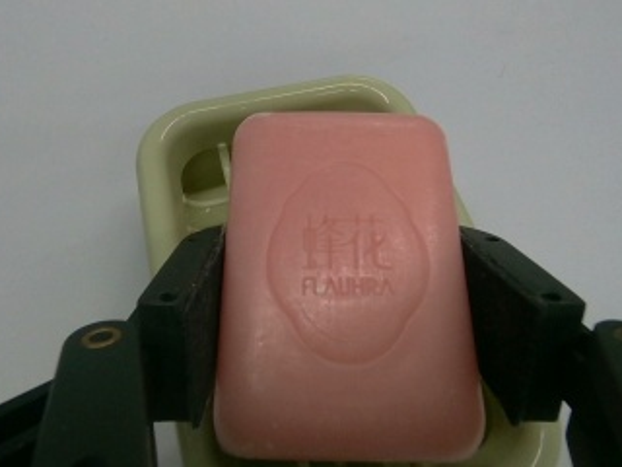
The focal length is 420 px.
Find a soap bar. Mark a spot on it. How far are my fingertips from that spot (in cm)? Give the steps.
Where the fingertips would meet: pixel (331, 257), depth ≈ 11.2 cm
Soap bar: pixel (348, 374), depth ≈ 7.3 cm
Ahead = object depth − fingertip depth = 7.3 − 11.2 = -3.9 cm
Right of the fingertips ≈ -0.1 cm
Down from the fingertips ≈ 1.8 cm
Distance = √(ahead² + right² + down²) = √((-3.9)² + (-0.1)² + 1.8²) = 4.3 cm
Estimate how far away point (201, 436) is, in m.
0.079
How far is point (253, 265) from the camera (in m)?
0.080
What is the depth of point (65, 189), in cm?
14.5
